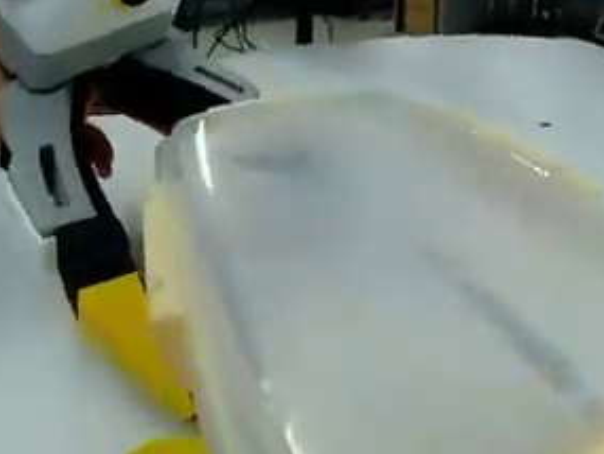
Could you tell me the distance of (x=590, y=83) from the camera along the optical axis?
0.491 meters

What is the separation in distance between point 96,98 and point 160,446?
0.148 metres

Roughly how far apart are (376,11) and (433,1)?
89.2cm

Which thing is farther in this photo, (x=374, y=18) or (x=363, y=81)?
(x=374, y=18)

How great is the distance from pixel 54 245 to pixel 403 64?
481 mm

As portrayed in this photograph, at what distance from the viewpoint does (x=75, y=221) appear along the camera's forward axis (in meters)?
0.138

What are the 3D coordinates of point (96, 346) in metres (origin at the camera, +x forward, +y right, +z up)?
(0.180, -0.094, -0.050)

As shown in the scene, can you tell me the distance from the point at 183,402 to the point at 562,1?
544.2 centimetres

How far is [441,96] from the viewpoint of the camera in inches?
16.93

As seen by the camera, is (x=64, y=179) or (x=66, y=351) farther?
(x=66, y=351)

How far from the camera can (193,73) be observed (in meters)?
0.197

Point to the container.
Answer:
(431, 342)

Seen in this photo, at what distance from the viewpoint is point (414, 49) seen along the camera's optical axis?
67.2 cm

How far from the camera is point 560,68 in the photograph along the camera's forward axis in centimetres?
56.4

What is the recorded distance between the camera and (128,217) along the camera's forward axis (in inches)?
10.78

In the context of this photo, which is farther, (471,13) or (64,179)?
(471,13)

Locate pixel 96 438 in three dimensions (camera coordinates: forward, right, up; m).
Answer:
(0.141, -0.081, -0.074)

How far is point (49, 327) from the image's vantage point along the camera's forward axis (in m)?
0.193
